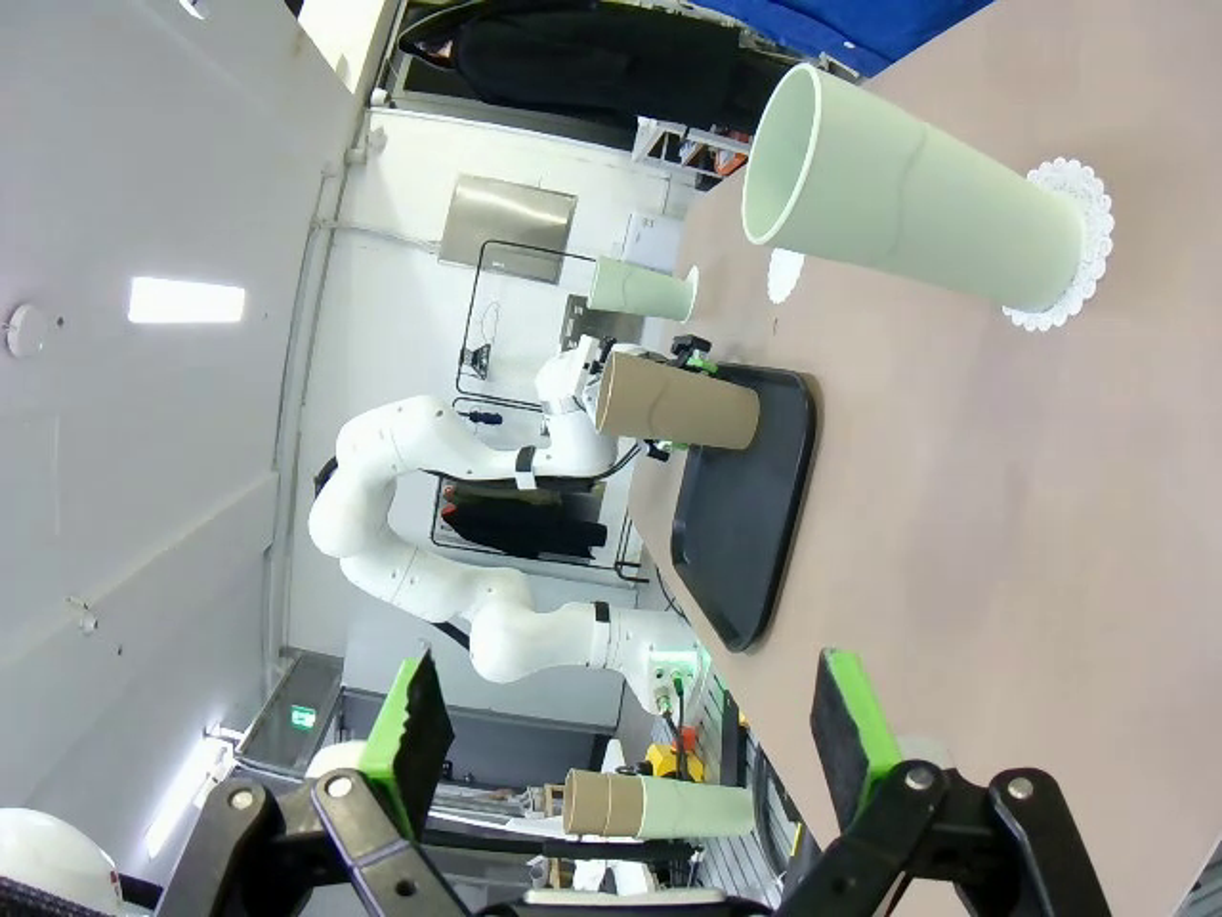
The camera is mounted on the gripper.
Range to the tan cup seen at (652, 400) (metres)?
0.667 metres
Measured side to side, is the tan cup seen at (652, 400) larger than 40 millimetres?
yes
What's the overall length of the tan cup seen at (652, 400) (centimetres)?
16.2 centimetres
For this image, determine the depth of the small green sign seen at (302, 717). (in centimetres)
436.8 centimetres
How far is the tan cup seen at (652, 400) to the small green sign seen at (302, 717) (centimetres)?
469.2 centimetres
